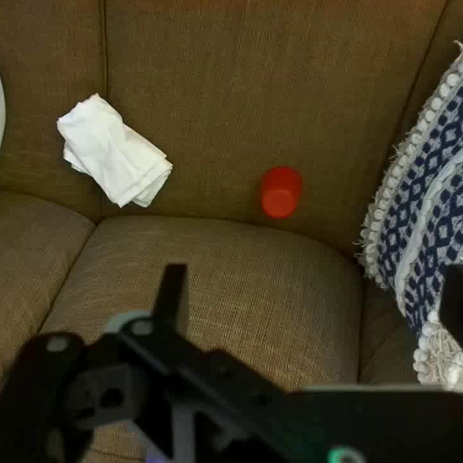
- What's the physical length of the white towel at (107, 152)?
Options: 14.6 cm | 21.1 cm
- 21.1 cm
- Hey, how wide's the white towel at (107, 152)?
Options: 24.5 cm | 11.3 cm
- 11.3 cm
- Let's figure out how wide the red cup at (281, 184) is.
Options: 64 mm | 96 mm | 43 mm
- 64 mm
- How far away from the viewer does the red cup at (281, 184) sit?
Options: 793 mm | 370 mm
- 793 mm
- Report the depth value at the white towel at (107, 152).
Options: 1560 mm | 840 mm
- 840 mm
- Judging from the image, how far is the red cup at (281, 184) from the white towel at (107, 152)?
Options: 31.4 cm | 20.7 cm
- 31.4 cm
